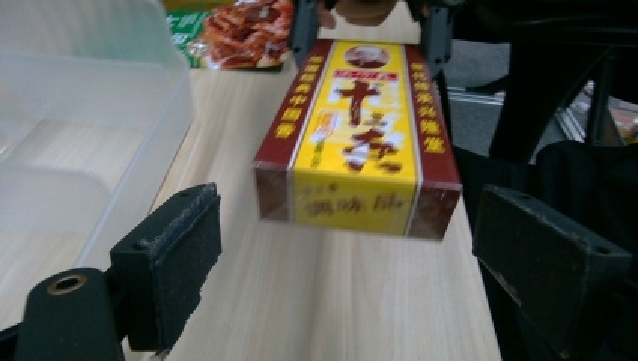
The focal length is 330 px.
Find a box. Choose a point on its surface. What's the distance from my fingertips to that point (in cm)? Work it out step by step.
Where the fingertips would meet: at (346, 202), depth ≈ 11.4 cm
Box: at (355, 166), depth ≈ 10.6 cm
Ahead = object depth − fingertip depth = 10.6 − 11.4 = -0.8 cm
Right of the fingertips ≈ 0.2 cm
Down from the fingertips ≈ -1.2 cm
Straight-line distance = √(ahead² + right² + down²) = √((-0.8)² + 0.2² + (-1.2)²) = 1.5 cm
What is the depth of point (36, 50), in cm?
25.4
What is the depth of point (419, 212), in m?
0.106
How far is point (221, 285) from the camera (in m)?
0.197
